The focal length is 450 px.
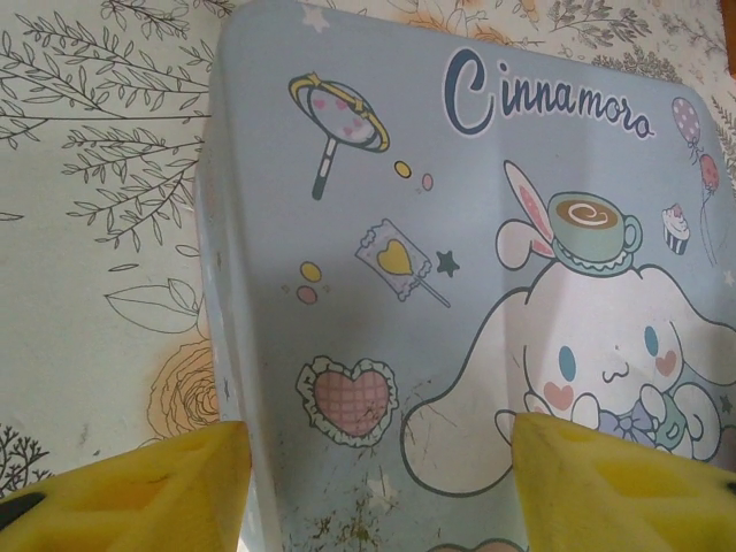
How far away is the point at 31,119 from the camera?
12.9cm

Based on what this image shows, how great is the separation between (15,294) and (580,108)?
162mm

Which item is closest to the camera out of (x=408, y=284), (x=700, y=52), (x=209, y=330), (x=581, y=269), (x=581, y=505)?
(x=581, y=505)

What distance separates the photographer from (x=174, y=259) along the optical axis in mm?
140

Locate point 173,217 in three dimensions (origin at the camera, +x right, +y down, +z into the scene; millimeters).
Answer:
(-64, -19, 142)

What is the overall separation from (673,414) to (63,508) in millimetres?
139

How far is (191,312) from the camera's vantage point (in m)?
0.140

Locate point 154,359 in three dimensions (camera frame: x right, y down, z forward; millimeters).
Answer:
(-65, 25, 133)

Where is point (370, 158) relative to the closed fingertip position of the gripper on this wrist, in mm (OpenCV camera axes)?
(-2, -59, 0)

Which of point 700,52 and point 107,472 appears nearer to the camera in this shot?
point 107,472

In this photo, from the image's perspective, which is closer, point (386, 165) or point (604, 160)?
point (386, 165)

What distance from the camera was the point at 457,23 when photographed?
0.220m

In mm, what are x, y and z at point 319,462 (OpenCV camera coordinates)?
(-9, 32, 77)

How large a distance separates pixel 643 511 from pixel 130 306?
0.132m

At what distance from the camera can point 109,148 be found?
0.451 feet

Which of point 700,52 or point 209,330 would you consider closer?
point 209,330

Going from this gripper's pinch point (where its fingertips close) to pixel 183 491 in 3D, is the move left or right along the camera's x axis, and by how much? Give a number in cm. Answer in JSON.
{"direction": "left", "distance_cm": 3.0}

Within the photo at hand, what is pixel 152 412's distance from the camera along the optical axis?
13.0cm

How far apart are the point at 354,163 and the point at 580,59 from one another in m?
0.238

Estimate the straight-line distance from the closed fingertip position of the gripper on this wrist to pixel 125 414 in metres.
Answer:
0.079

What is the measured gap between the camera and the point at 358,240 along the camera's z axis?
8.7cm

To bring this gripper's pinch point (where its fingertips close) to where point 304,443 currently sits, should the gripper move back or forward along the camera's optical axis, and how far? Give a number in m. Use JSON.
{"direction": "back", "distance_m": 0.018}

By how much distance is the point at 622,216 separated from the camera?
12.3cm

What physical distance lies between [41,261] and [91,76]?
6.1 cm

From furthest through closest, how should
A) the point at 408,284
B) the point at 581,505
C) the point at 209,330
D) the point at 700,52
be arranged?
the point at 700,52, the point at 209,330, the point at 408,284, the point at 581,505

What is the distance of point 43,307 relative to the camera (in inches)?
4.82

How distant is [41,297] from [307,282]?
9.0 centimetres
